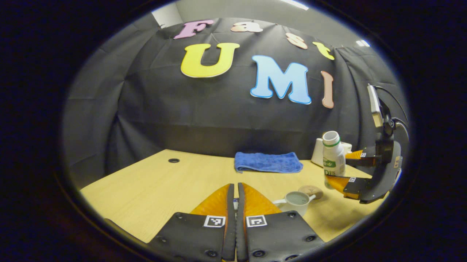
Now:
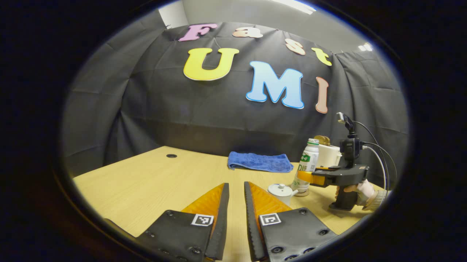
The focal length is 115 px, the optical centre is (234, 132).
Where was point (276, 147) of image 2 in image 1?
[284, 145]
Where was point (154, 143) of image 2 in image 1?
[156, 147]
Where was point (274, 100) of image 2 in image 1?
[280, 96]
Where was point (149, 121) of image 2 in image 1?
[148, 124]
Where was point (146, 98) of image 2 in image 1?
[143, 100]
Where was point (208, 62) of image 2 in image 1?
[207, 58]
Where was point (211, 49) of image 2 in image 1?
[209, 45]
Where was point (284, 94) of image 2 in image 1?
[290, 89]
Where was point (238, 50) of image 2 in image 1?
[238, 44]
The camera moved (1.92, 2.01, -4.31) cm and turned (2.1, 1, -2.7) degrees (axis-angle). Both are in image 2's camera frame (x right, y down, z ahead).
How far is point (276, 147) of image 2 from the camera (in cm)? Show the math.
Same point in image 1: (284, 145)
Lens distortion: small
Corrected for the turn = (284, 145) rotated by (-2.1, -1, 2.7) degrees = (281, 151)
Shift in x = 281 - 276 = 5 px, too small to triangulate
Estimated depth ~ 66.9 cm
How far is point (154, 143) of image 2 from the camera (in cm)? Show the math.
Same point in image 1: (156, 147)
Lens distortion: too large to triangulate
Estimated depth ~ 65.1 cm
